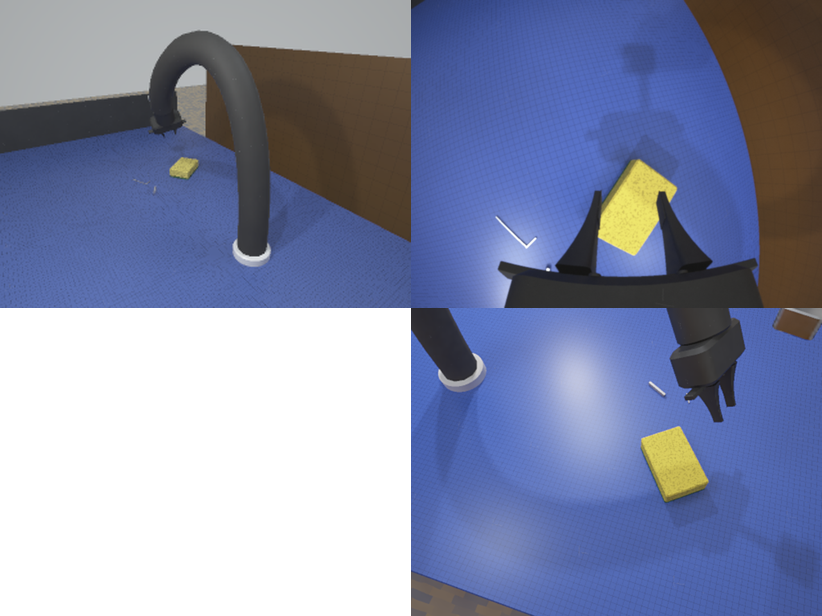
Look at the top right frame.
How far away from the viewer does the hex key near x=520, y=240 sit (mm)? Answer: 223 mm
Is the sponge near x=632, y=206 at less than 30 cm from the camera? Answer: yes
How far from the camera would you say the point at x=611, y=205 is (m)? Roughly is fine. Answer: 0.23 m
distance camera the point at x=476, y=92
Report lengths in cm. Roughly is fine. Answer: 22 cm
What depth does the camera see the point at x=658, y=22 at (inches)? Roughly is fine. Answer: 12 in
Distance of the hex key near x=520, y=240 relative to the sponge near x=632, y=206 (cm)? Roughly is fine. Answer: 16 cm
